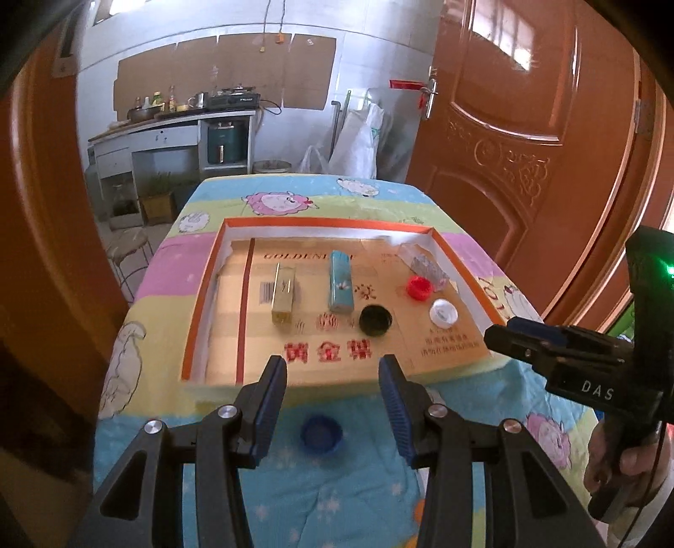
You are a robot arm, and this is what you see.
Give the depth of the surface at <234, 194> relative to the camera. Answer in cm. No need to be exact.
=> Roughly 44 centimeters.
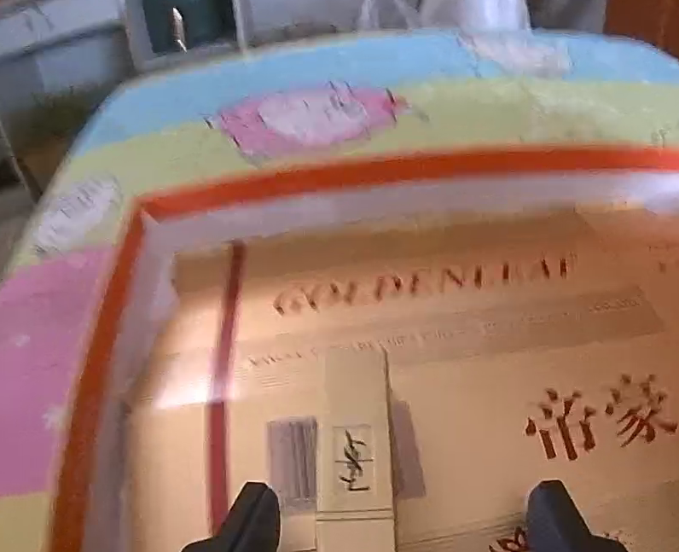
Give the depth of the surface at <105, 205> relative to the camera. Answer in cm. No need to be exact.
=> Roughly 27 centimeters.
